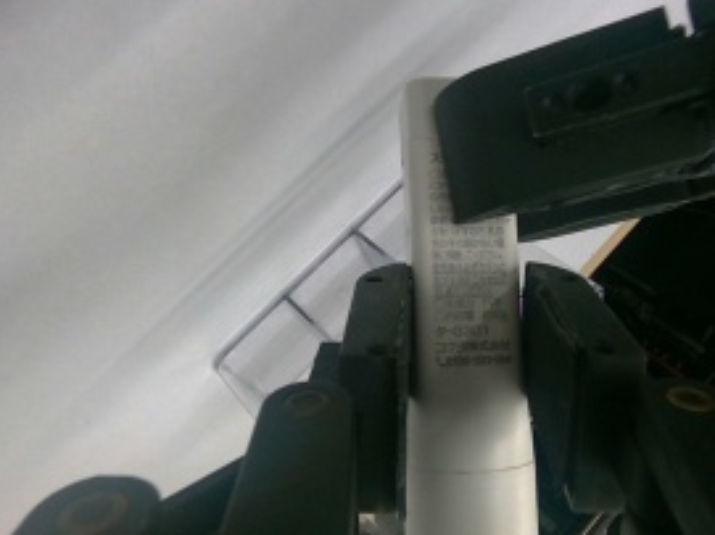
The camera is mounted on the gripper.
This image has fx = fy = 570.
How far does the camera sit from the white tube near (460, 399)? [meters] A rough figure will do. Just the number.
0.09

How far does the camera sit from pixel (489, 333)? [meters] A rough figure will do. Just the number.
0.09

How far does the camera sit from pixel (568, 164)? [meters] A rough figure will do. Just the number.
0.07

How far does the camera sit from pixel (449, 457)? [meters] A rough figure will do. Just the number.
0.09

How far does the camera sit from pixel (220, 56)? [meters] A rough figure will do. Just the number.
0.17

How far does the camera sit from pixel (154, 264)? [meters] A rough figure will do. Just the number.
0.20

